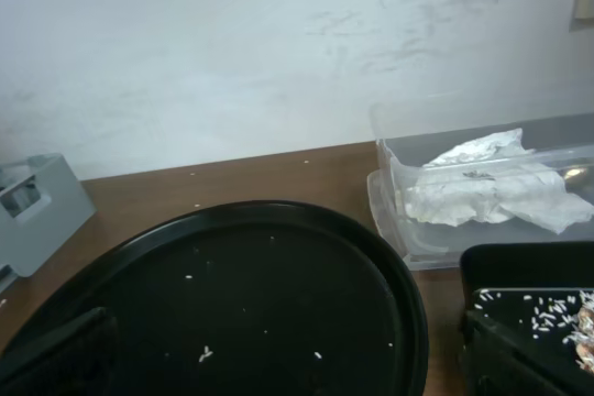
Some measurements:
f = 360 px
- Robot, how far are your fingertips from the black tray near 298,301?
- 23.8 centimeters.
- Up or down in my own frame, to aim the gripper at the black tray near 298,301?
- Down.
